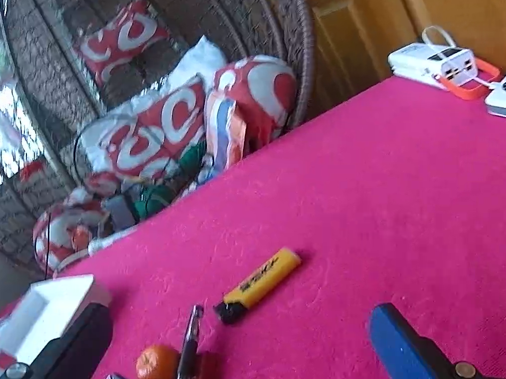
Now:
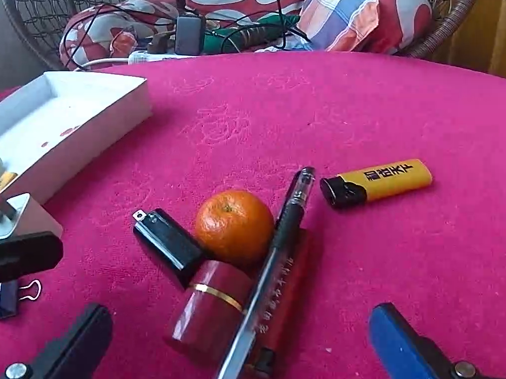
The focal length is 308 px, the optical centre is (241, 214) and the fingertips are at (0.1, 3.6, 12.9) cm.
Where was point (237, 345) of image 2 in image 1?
out of view
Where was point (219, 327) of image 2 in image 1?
out of view
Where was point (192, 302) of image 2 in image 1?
out of view
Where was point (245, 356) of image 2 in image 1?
out of view
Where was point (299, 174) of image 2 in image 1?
[192, 314]
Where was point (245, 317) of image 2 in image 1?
out of view
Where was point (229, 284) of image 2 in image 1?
out of view
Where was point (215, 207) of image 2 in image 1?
[141, 361]
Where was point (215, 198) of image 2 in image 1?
[140, 355]
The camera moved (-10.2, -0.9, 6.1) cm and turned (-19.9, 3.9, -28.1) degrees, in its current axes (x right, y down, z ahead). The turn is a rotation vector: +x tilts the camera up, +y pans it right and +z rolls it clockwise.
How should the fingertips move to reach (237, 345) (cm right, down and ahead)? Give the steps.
In image 1: out of view, so can't triangulate
Depth: about 11.5 cm
Right of the camera: about -0.2 cm
Down from the camera: about 5.2 cm
From the fingertips = (right, down, depth) - fingertips = (-0.2, 5.2, 11.5) - (0.1, 3.6, 12.9) = (-0.3, 1.6, -1.4) cm
Would closing now pinch that exact spot? maybe
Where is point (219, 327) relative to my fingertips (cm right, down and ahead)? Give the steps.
In image 1: out of view, so can't triangulate
Depth: about 11.9 cm
Right of the camera: about -0.9 cm
Down from the camera: about 4.6 cm
From the fingertips = (right, down, depth) - fingertips = (-0.9, 4.6, 11.9) - (0.1, 3.6, 12.9) = (-1.0, 1.0, -1.0) cm
Would closing now pinch that exact spot? yes
